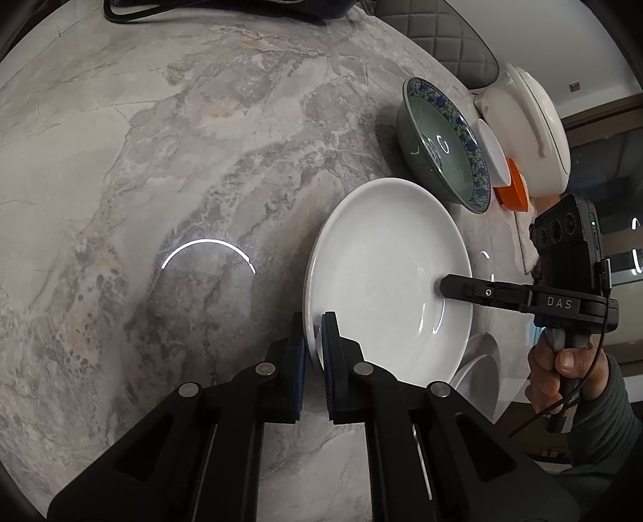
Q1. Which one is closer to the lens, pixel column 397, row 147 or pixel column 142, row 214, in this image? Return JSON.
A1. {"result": "pixel column 142, row 214"}

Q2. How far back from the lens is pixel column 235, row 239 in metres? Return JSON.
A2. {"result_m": 0.131}

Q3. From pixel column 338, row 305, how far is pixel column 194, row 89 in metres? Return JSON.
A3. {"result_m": 0.171}

